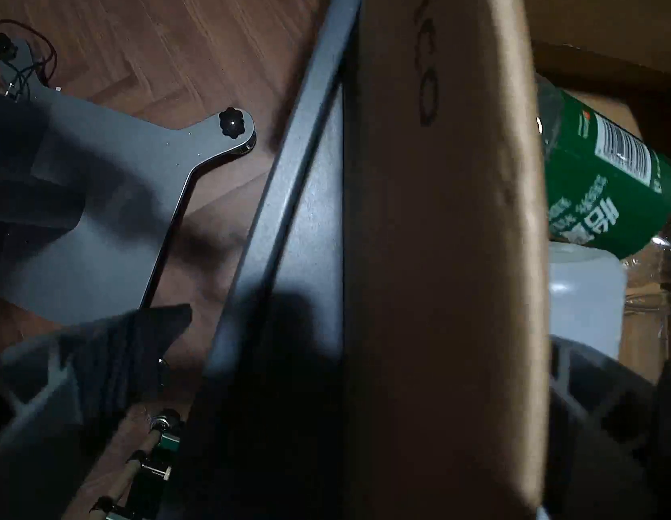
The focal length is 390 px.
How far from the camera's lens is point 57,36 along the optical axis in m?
0.933

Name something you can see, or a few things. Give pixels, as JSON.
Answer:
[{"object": "green-labelled plastic bottle", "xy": [603, 184]}, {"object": "wall", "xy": [436, 197]}]

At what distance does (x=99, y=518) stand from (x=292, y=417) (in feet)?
1.847

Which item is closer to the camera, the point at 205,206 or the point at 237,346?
the point at 237,346

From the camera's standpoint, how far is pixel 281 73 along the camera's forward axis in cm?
101.5

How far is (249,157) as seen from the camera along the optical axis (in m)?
1.018

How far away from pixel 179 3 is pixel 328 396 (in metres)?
1.196

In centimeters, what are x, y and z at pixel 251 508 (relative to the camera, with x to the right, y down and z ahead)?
(-4.0, 12.5, 19.2)

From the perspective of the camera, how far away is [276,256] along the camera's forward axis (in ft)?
0.530

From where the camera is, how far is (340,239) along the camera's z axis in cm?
19.0

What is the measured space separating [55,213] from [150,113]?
37.8 centimetres

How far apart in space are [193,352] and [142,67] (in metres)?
0.791

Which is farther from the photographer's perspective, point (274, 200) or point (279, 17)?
point (279, 17)

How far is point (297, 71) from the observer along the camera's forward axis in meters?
1.022

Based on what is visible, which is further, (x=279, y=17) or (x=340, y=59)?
(x=279, y=17)

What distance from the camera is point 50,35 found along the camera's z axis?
0.930 m

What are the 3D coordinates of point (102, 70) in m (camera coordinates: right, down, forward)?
(-0.655, -0.521, 0.952)

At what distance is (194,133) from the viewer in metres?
0.899
